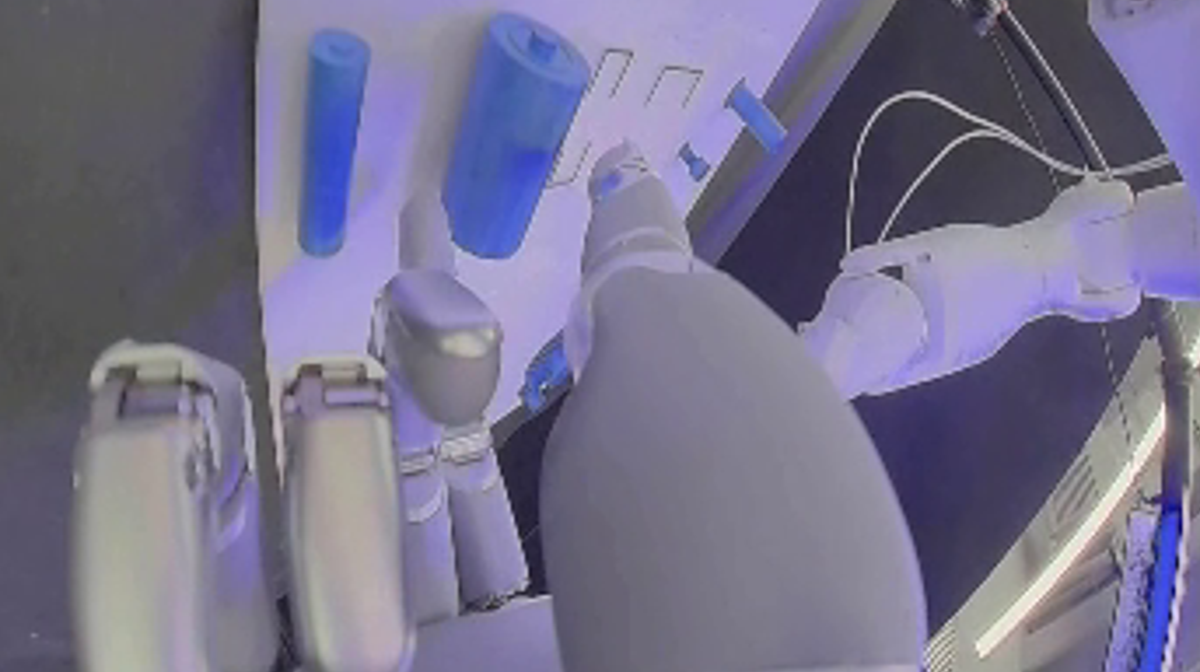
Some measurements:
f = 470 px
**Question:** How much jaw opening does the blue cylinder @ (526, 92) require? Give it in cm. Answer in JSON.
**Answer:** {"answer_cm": 3.0}

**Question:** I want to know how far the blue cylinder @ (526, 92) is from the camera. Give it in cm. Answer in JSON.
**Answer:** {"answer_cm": 12.1}

